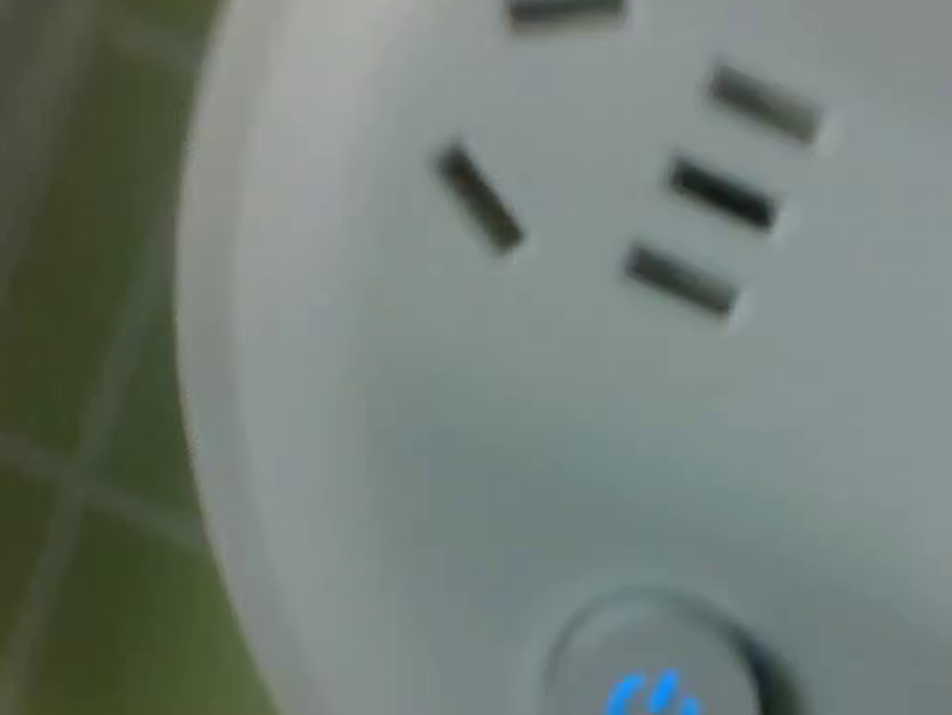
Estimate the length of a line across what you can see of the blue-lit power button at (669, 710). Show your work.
Actual span ≈ 1.5 cm
Opposite edges: (546, 710), (761, 710)
Span in pixels = 761 − 546 = 215 px
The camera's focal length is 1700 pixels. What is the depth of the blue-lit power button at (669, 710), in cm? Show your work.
Distance = focal length × actual span / span in pixels = 1700 × 1.5 / 215 = 11.9 cm
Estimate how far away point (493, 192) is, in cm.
11.1
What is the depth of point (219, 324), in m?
0.118
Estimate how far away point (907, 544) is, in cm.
11.5
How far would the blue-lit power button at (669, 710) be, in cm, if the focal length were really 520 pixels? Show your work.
Distance = focal length × actual span / span in pixels = 520 × 1.5 / 215 = 3.6 cm
